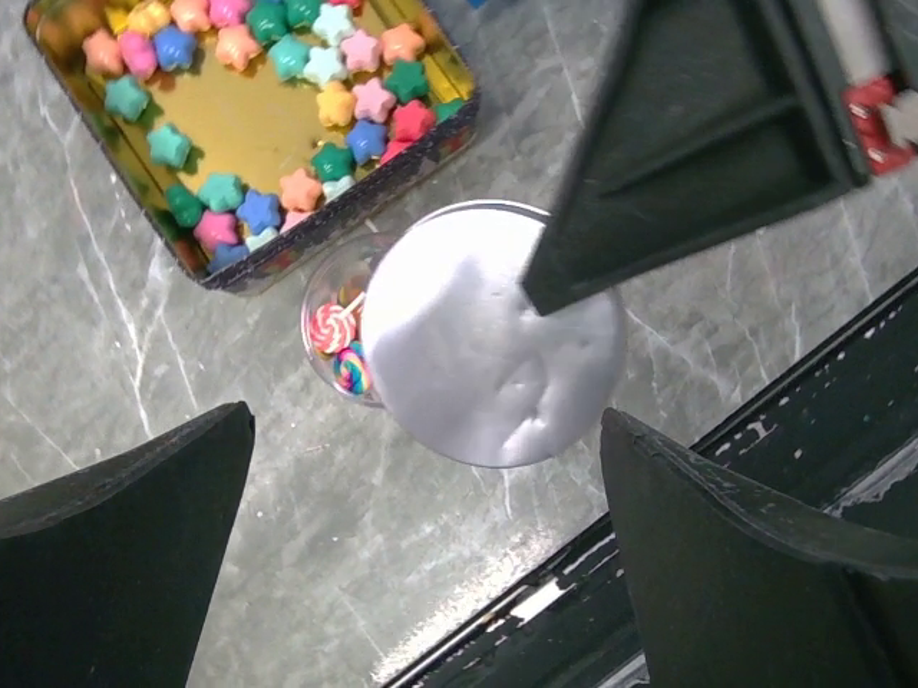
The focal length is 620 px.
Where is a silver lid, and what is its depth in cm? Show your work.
Pixel: (494, 373)
Edges: (402, 238), (578, 439)
Apparent size = sqrt((578 - 402)**2 + (439 - 238)**2) = 267 px
Physical size ~ 8.1 cm
Depth = focal length * physical size / apparent size = 620 * 8.1 / 267 = 18.8 cm
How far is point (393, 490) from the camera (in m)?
0.345
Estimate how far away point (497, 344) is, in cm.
18.5
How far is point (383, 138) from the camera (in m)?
0.338
